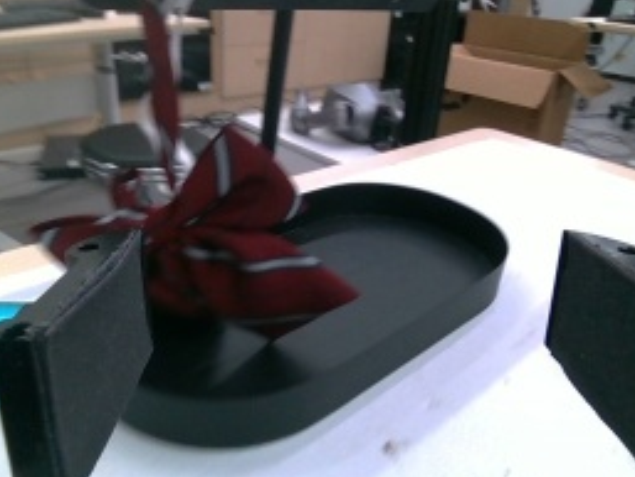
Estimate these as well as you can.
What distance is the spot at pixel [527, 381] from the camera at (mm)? 293 mm
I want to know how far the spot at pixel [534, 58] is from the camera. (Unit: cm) 221.8 cm
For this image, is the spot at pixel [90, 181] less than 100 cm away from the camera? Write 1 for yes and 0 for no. 0
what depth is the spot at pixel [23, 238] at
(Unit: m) 1.658 m
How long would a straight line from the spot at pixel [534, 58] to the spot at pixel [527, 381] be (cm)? 223.0 cm
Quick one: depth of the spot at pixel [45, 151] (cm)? 222.7 cm
